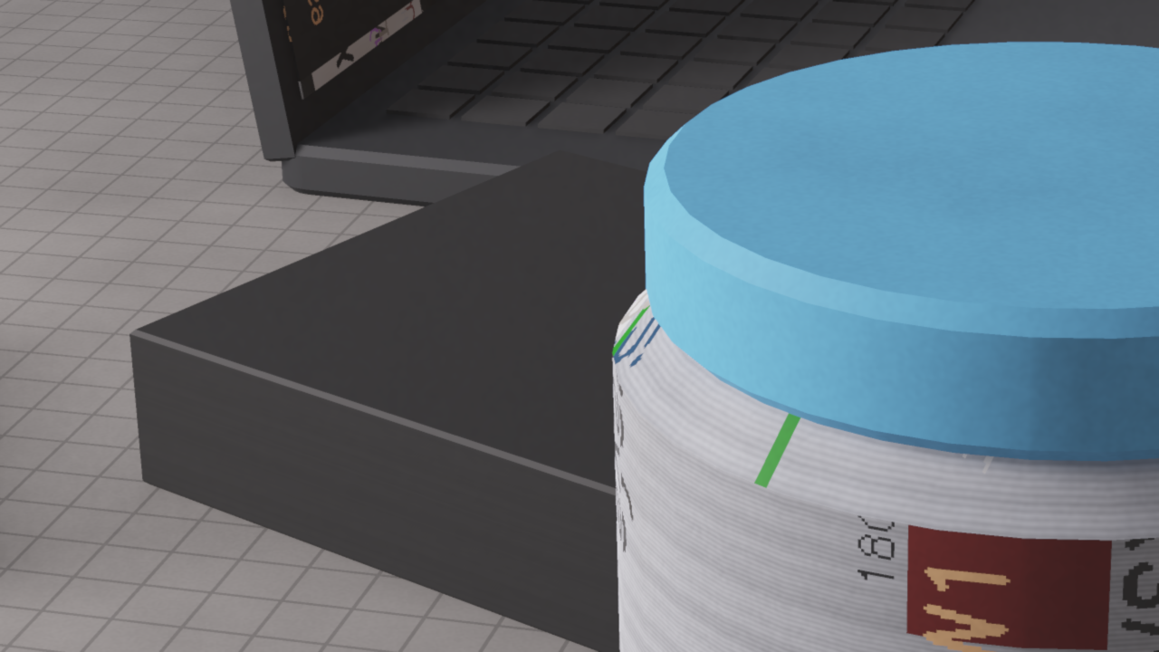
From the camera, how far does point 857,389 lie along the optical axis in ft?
0.935

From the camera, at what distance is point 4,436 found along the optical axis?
59.9cm

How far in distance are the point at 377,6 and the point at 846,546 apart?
48.3 cm

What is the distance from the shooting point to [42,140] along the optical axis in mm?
759

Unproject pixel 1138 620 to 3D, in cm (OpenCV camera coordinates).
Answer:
(5.0, 2.7, 28.2)

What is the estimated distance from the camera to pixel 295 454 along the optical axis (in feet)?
1.791

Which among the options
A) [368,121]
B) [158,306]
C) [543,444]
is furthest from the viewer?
[368,121]

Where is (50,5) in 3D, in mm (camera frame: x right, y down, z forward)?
(-146, -88, 864)

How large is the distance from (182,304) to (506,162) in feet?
0.279

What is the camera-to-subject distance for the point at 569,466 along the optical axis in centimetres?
50.6

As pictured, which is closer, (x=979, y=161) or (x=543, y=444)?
(x=979, y=161)

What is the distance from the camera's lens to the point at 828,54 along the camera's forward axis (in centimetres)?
76.2

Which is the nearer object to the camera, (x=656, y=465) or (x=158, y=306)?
(x=656, y=465)

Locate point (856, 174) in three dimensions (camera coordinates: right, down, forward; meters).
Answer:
(0.027, -0.015, 0.311)

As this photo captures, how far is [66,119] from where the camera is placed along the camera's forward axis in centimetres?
77.3

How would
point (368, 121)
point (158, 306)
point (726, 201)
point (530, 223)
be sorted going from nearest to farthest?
1. point (726, 201)
2. point (530, 223)
3. point (158, 306)
4. point (368, 121)

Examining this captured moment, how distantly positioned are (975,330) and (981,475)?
1.4 centimetres

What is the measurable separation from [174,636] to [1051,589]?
26.6 cm

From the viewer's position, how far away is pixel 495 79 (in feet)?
2.471

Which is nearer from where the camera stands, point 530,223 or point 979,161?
point 979,161

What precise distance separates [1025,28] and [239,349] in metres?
0.294

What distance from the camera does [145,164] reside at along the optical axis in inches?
29.17

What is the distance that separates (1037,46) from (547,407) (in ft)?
0.640
